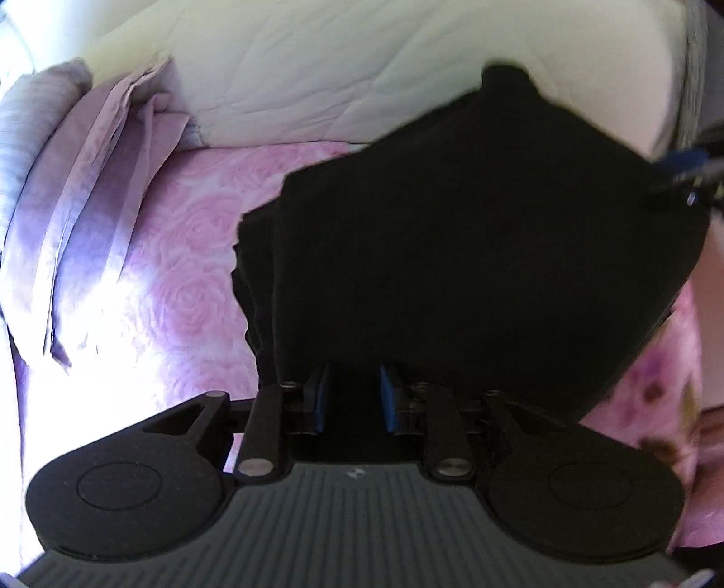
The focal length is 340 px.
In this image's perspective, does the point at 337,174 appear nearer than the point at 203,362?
Yes

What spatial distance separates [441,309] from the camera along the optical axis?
0.510 feet

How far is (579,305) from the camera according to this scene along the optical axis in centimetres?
14.1

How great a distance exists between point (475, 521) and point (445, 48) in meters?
0.391

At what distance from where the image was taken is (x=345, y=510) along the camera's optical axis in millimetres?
51

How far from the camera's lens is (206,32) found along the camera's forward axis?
330mm

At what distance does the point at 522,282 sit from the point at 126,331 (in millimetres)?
442

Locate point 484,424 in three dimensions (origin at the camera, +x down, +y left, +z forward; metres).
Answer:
(0.036, -0.035, 0.087)

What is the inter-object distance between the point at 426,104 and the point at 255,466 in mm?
389

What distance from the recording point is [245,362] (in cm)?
32.6

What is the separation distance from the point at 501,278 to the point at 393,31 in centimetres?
31.4

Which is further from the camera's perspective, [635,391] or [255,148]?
[255,148]

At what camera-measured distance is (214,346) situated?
0.339 m

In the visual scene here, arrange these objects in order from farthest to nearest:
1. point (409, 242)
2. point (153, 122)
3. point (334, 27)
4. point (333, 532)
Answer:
point (153, 122) → point (334, 27) → point (409, 242) → point (333, 532)

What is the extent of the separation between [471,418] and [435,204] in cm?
12.6

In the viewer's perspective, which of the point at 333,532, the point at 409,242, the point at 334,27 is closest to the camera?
the point at 333,532

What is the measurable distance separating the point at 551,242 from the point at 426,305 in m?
0.077

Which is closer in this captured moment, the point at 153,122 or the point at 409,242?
the point at 409,242

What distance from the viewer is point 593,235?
153 millimetres

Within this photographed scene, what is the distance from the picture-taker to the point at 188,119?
0.442 m

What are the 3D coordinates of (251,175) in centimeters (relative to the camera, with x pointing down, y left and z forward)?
(-17.1, 15.4, 43.9)

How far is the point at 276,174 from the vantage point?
42.9 cm

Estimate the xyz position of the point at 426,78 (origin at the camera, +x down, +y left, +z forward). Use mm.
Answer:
(-241, -72, 312)
